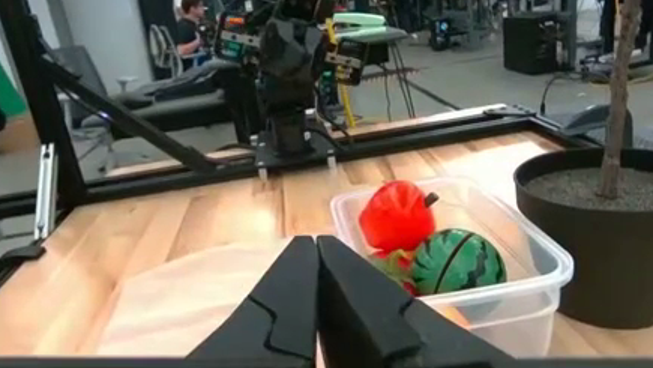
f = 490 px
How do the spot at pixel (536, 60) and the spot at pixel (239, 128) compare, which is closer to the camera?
spot at pixel (239, 128)
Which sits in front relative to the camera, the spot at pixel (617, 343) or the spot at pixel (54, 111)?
spot at pixel (617, 343)
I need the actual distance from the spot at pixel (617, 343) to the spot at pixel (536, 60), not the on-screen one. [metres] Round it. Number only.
4.6
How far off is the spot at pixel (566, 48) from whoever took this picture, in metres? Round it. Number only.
4.5
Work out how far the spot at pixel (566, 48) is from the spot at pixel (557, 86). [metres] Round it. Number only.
0.6
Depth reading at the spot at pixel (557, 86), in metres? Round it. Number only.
4.1
